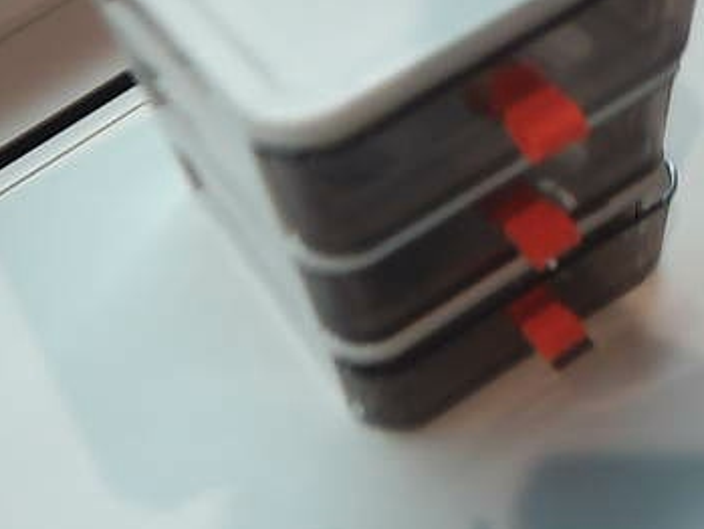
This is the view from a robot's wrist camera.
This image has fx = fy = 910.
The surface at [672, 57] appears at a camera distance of 0.243 m.
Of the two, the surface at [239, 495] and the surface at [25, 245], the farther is the surface at [25, 245].
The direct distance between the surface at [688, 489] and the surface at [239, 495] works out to 0.146 m.
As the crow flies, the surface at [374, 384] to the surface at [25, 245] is 0.192 m.
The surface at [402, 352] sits 0.281 m from the camera.
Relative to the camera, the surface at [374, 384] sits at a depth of 0.295 m.
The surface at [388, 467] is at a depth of 0.315 m.
